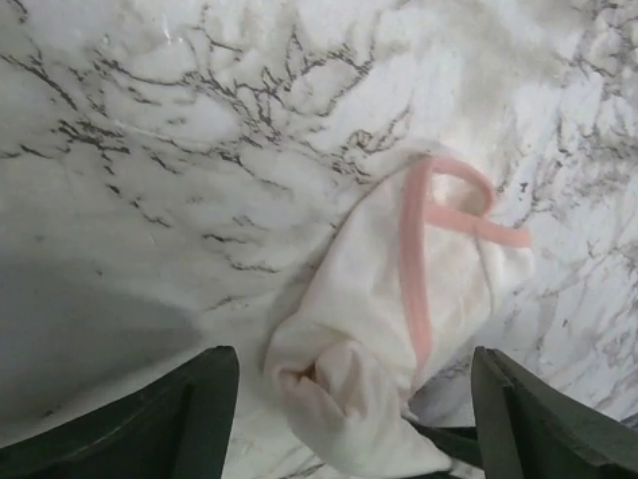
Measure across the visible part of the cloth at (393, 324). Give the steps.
Physical size ≈ 12.0 cm
Opposite edges: (334, 466), (461, 163)
Size in the image = sqrt((461 - 334)^2 + (466 - 163)^2) = 329 px
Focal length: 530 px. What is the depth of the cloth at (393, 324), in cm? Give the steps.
Distance = focal length * physical size / size in the image = 530 * 12.0 / 329 = 19.3 cm
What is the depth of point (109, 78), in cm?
11.1
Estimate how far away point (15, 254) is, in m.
0.112
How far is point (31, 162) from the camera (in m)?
0.107
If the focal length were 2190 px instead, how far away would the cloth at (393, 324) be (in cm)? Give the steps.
Distance = focal length * physical size / size in the image = 2190 * 12.0 / 329 = 79.9 cm
